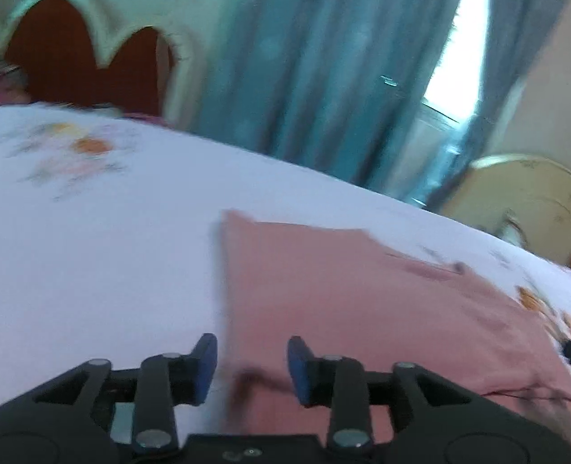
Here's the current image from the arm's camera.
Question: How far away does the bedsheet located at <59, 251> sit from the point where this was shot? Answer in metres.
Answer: 0.204 metres

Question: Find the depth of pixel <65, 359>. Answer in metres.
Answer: 0.139 metres

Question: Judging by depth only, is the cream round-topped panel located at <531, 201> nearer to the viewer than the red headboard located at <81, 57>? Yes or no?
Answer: no

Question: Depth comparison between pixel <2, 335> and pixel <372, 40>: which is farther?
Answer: pixel <372, 40>

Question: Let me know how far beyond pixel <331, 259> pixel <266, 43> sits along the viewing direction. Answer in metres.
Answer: 0.784 metres

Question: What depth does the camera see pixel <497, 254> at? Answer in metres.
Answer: 0.594 metres

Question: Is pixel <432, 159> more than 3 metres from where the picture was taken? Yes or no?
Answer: no

